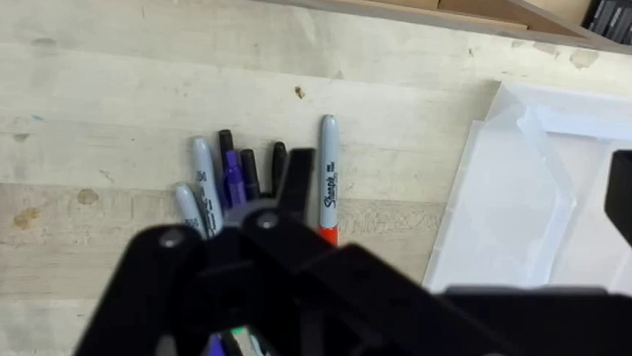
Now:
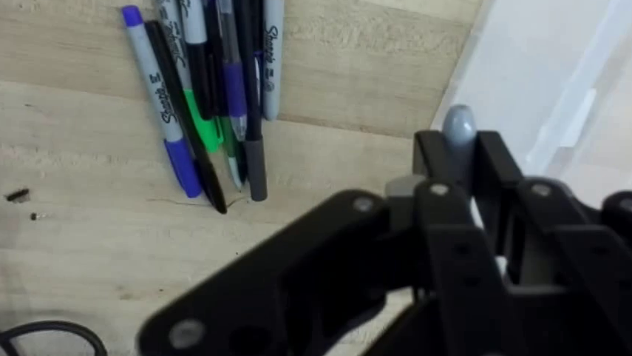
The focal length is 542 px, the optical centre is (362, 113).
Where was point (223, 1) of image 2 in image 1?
hidden
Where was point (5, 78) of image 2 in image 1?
[61, 297]
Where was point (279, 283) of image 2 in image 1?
on the gripper
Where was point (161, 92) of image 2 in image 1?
hidden
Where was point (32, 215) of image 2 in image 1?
out of view
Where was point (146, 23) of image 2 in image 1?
hidden
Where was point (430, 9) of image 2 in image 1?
[410, 197]
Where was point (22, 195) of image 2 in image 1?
out of view
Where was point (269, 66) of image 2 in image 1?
hidden
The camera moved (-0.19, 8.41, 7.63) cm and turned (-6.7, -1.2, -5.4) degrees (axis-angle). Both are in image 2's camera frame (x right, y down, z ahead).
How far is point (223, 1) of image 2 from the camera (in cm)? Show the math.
Match in image 1: hidden, so can't triangulate
Depth by eye ≈ 29.6 cm
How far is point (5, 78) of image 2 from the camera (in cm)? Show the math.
Match in image 1: (61, 297)
Lens distortion: small
With the camera's turn undone = (61, 297) rotated by (6.7, 1.2, 5.4) degrees = (72, 200)
Shift in y = 200 - 78 = 122 px
Pixels from centre = 200 - 113 = 87 px
Depth = (focal length · move down - pixels from centre · move ahead) / shift = (542 · 8.41 - 87 · 7.63) / 122 = (4558.22 - 663.81) / 122 = 3894.41 / 122 = 31.9 cm
